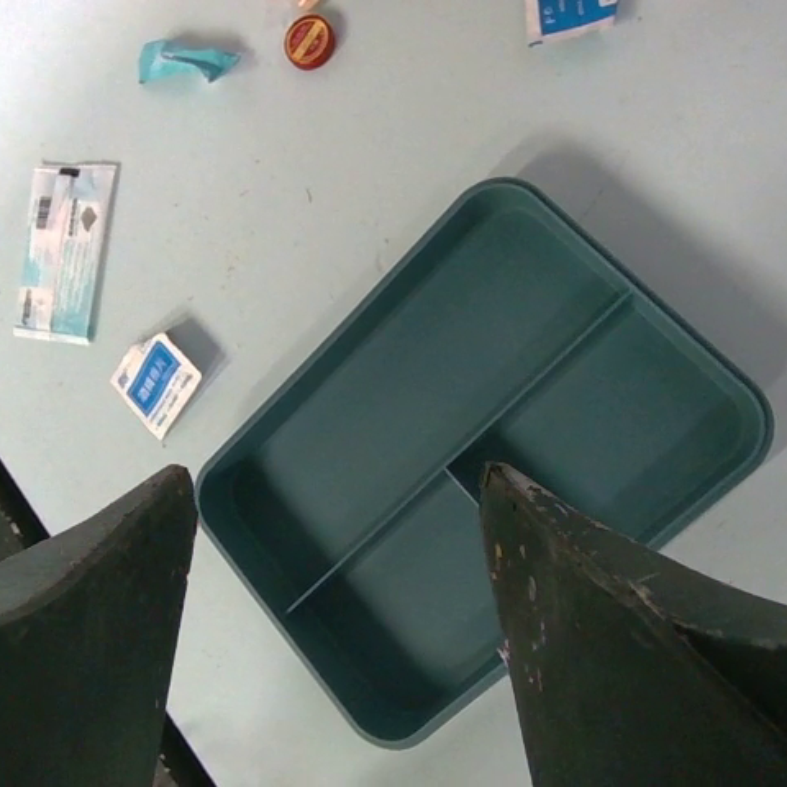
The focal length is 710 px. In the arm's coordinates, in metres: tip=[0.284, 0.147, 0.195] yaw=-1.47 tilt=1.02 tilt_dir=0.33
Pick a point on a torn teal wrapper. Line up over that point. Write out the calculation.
Torn teal wrapper: pixel (166, 58)
Going straight down, the gripper lands at: (481, 470)
Gap right in the picture: about -0.159 m
Gap up in the picture: about 0.220 m
Picture right, in the arm's axes = (cos(yaw), sin(yaw)) = (cos(-1.47), sin(-1.47)) = (0.101, -0.995)
Picture up, in the arm's axes = (-sin(yaw), cos(yaw)) = (0.995, 0.101)
Move = gap right * picture right + gap up * picture up = -0.159 * (0.101, -0.995) + 0.220 * (0.995, 0.101) = (0.203, 0.180) m
New position = tip + move = (0.284, 0.147) + (0.203, 0.180) = (0.487, 0.327) m
Length of the move = sqrt(0.203^2 + 0.180^2) = 0.271 m
Lined up already (within 0.02 m)? 0.271 >= 0.02, so no
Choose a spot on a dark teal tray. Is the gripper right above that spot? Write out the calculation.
Dark teal tray: pixel (509, 356)
Going straight down, the gripper lands at: (481, 470)
Gap right in the picture: about 0.013 m
Gap up in the picture: about 0.051 m
Picture right, in the arm's axes = (cos(yaw), sin(yaw)) = (cos(-1.47), sin(-1.47)) = (0.101, -0.995)
Picture up, in the arm's axes = (-sin(yaw), cos(yaw)) = (0.995, 0.101)
Move = gap right * picture right + gap up * picture up = 0.013 * (0.101, -0.995) + 0.051 * (0.995, 0.101) = (0.052, -0.008) m
New position = tip + move = (0.284, 0.147) + (0.052, -0.008) = (0.336, 0.139) m
Length of the move = sqrt(0.052^2 + (-0.008)^2) = 0.053 m
Lined up (within 0.02 m)? 0.053 >= 0.02, so no
